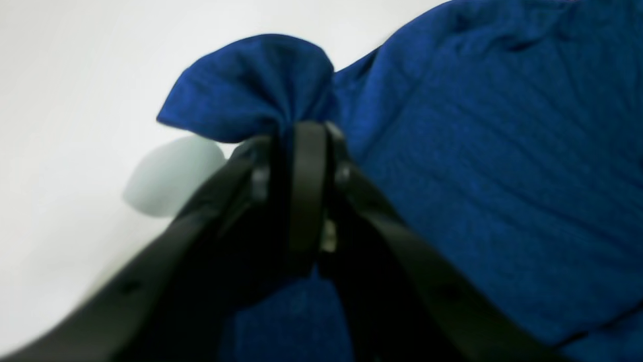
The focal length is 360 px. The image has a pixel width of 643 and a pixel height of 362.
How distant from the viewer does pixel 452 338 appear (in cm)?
5.5

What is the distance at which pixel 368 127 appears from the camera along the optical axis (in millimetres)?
205

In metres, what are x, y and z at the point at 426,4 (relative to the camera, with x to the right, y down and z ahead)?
(0.077, -0.130, 0.265)

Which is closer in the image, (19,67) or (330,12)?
(19,67)

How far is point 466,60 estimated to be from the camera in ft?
0.814

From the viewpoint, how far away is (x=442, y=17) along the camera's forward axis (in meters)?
0.252

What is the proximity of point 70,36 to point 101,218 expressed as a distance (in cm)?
9.8

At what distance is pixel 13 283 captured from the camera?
0.145 m

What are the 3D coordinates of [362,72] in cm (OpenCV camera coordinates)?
(2.4, -6.6, 21.6)

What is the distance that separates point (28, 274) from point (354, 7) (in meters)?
0.238

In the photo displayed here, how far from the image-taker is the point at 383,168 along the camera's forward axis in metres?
0.204

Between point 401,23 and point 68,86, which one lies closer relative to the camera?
point 68,86

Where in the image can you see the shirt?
[529, 129]

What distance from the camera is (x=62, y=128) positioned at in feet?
0.546

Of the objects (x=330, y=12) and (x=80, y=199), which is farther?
(x=330, y=12)

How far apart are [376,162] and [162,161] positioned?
11.5 cm

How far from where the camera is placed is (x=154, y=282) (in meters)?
0.062

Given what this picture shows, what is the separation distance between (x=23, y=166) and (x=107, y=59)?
0.067 metres
